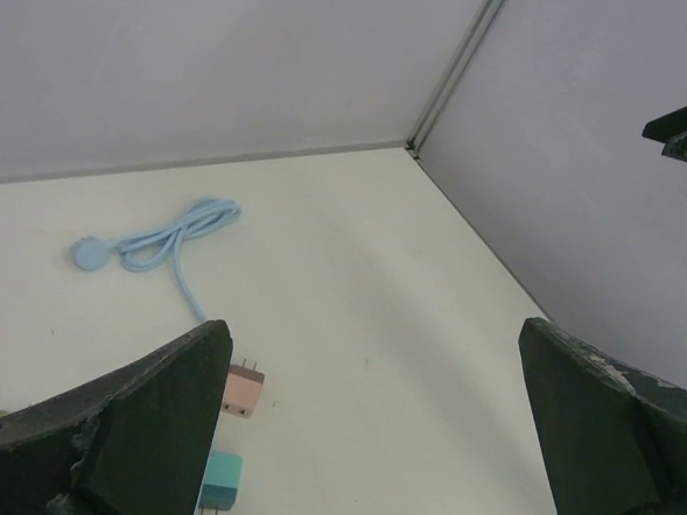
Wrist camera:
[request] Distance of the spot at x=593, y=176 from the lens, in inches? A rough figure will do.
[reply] 32 in
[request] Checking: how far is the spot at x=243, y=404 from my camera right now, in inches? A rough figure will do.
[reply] 22 in
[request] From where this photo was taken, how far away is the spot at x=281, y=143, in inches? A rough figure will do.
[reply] 35 in
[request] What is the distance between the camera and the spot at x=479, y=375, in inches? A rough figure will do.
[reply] 28 in
